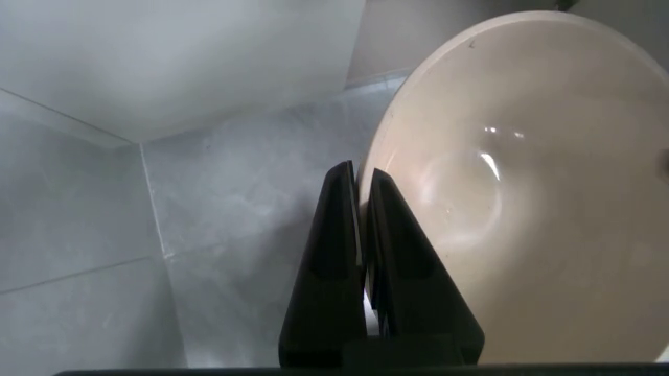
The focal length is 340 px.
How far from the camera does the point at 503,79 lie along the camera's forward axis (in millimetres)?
138

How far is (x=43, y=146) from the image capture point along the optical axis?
0.43m

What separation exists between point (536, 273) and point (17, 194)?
50.3 cm

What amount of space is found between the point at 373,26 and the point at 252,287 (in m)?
0.56

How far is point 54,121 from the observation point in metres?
0.44

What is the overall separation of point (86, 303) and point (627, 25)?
81.9 cm

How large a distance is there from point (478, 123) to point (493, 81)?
0.02 m

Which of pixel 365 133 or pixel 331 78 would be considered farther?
pixel 365 133

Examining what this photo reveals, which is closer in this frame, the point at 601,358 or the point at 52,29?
the point at 601,358

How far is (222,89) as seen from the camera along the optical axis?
1.590ft

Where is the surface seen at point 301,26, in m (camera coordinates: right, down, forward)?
(-0.035, -0.188, 0.383)

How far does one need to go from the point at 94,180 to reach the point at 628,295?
24.87 inches

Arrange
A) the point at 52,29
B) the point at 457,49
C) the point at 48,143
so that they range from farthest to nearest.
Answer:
the point at 48,143, the point at 52,29, the point at 457,49

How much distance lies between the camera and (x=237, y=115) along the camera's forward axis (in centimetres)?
60.2

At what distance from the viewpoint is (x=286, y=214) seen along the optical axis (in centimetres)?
71.8

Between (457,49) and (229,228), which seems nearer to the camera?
(457,49)

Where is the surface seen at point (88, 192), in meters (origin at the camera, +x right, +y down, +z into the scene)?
(-0.365, 0.001, 0.502)

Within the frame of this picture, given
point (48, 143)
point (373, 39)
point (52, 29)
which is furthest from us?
point (373, 39)

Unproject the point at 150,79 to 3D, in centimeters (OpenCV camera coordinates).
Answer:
(-22.2, -13.6, 40.8)

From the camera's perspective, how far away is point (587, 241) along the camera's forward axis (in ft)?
0.50

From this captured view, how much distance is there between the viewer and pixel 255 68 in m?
0.45

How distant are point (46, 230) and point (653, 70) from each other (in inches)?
21.80

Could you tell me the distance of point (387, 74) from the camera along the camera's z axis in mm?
615
